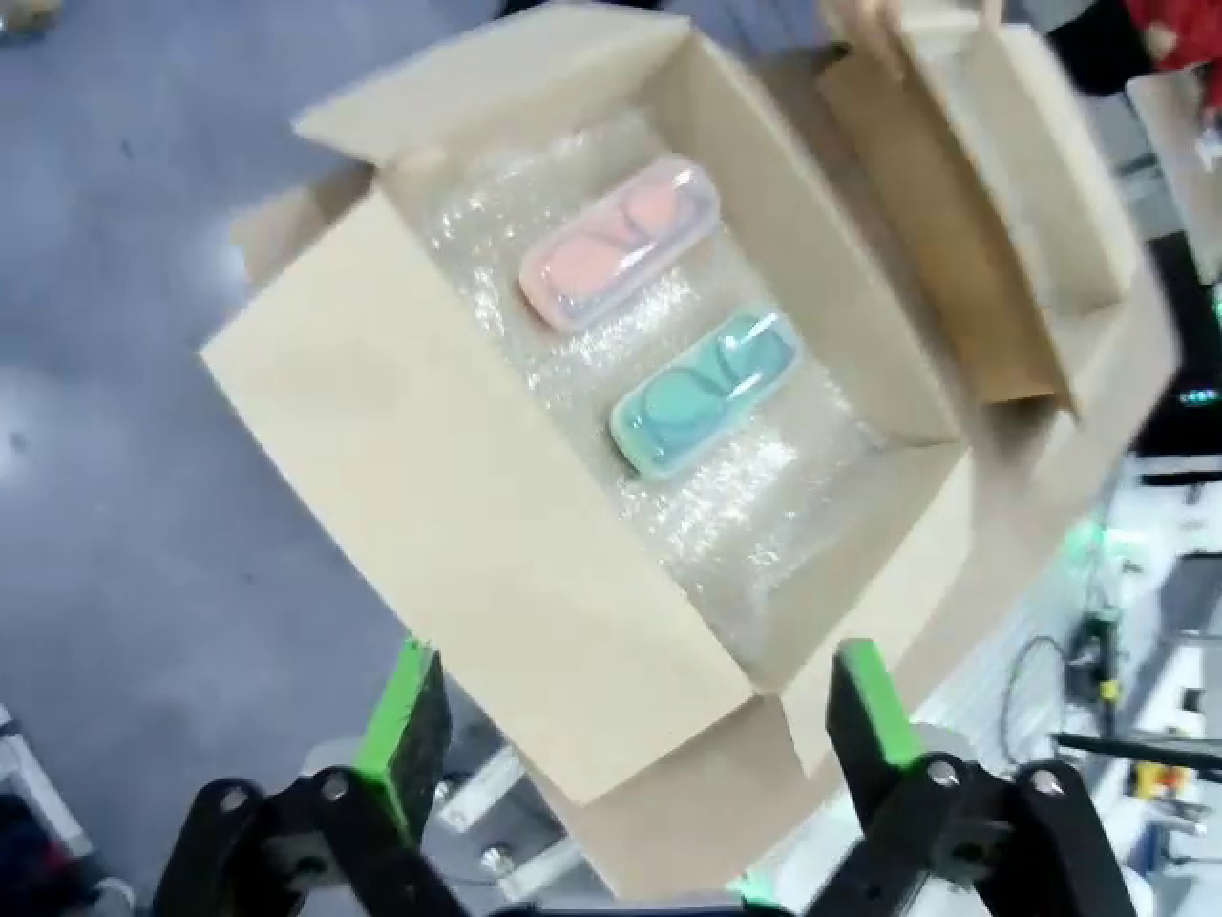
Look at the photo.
From where this photo was taken, how far away is the bubble wrap at (x=736, y=524)? Round it. Answer in a sentence.
Answer:
The distance between the lens and the bubble wrap at (x=736, y=524) is 20 in.
Does the pink case fit in 1.7 in of space side to side?
Answer:
No
Give the depth of the pink case relative to the camera. Round it. Answer in a sentence.
Answer:
The camera sees the pink case at a depth of 18 in.
